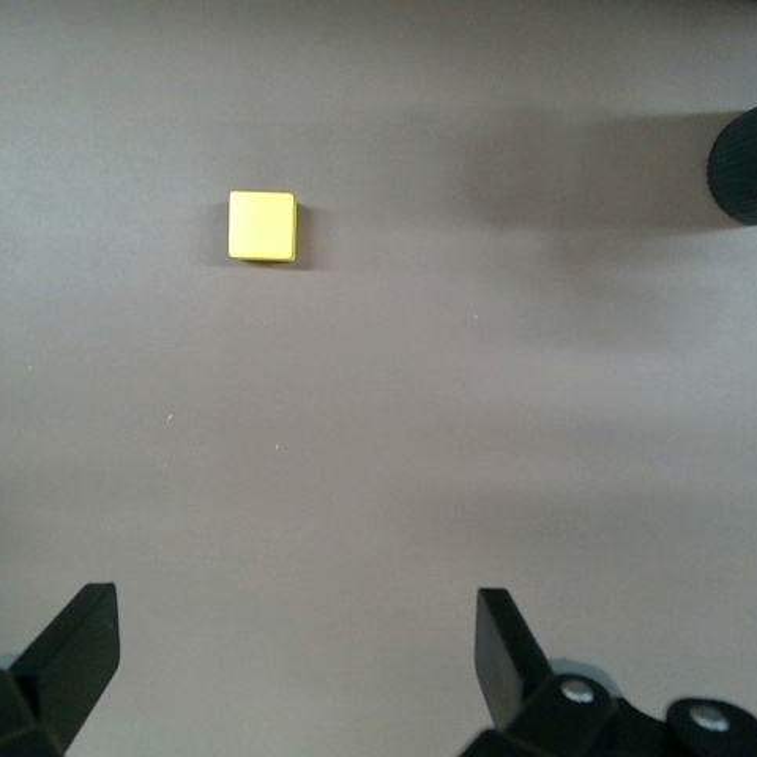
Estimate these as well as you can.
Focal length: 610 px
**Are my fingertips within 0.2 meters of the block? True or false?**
false

